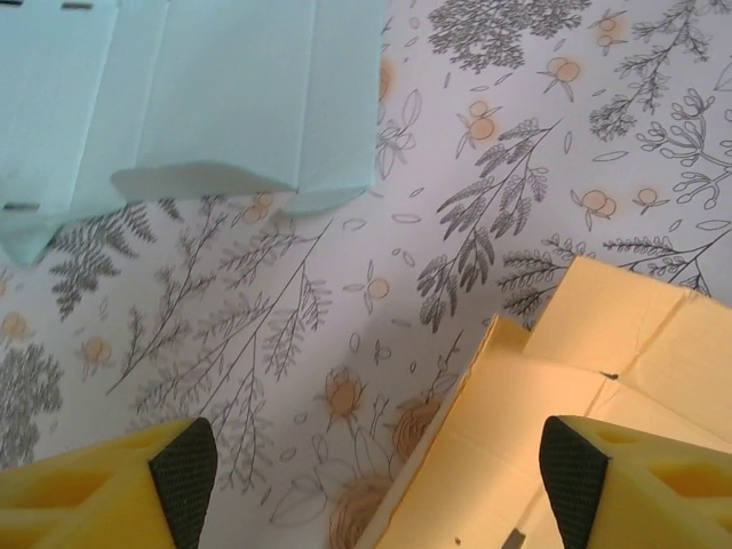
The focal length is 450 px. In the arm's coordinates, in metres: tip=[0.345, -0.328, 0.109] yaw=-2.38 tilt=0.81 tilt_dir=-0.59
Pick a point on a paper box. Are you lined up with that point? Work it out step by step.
Paper box: at (629, 349)
Spot straight below the gripper: (425, 433)
Offset right in the picture ~ 0.071 m
Offset up in the picture ~ 0.025 m
Picture right, in the arm's axes = (cos(yaw), sin(yaw)) = (cos(-2.38), sin(-2.38)) = (-0.724, -0.690)
Picture up, in the arm's axes = (-sin(yaw), cos(yaw)) = (0.690, -0.724)
Move = offset right * picture right + offset up * picture up = 0.071 * (-0.724, -0.690) + 0.025 * (0.690, -0.724) = (-0.034, -0.067) m
New position = tip + move = (0.345, -0.328) + (-0.034, -0.067) = (0.311, -0.395) m
Distance to move = sqrt((-0.034)**2 + (-0.067)**2) = 0.075 m
Lined up (within 0.02 m)? 0.075 >= 0.02, so no
